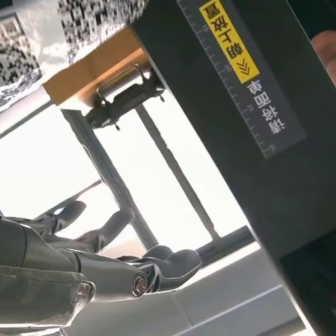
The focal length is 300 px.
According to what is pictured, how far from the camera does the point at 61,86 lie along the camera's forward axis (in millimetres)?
484

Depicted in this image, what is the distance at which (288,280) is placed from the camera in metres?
0.44

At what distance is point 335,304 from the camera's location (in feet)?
1.49

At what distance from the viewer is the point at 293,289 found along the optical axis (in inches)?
17.41

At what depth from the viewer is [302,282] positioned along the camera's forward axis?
44.6 cm

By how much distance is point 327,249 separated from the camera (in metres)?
0.44

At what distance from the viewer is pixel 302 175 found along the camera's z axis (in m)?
0.41

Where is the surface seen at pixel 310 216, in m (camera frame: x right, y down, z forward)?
(0.184, 0.064, 0.427)

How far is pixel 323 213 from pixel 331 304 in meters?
0.13

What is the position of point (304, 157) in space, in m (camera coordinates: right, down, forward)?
(0.167, -0.013, 0.406)

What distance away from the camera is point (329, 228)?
0.43 metres
